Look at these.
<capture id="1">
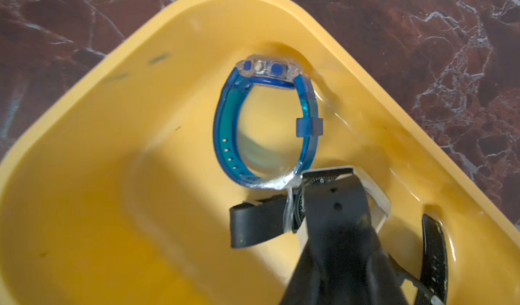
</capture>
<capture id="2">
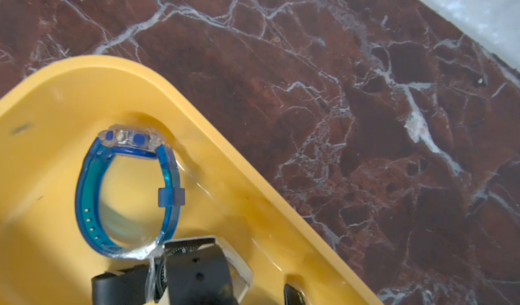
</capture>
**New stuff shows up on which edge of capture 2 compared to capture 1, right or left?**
right

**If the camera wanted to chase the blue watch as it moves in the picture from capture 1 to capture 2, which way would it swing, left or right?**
left

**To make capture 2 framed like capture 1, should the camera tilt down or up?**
down

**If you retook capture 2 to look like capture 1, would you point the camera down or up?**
down

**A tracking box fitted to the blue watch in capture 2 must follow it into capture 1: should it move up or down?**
up

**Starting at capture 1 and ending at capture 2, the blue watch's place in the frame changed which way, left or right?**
left

